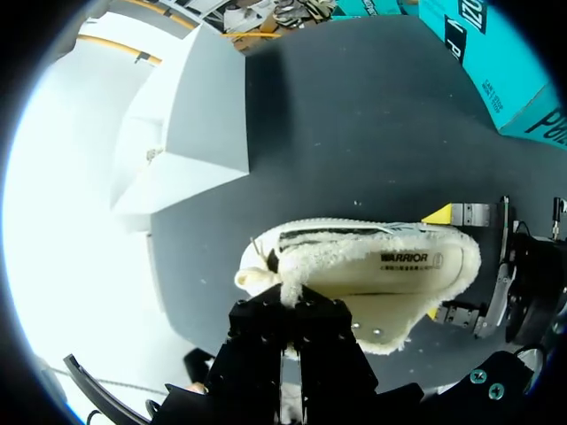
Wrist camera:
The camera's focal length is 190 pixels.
> Tell me if pixel x=159, y=187 is nearer to the camera than 12 centimetres.
no
> Which has the larger depth value, pixel x=415, y=352 or pixel x=228, y=303?
pixel x=228, y=303
> camera to pixel x=271, y=178 distance pls
25.8 centimetres
> Checking: how far is pixel x=279, y=173 from my camera right now?
25.2 centimetres
> How far does the camera sit from pixel x=444, y=158?
15.6 centimetres
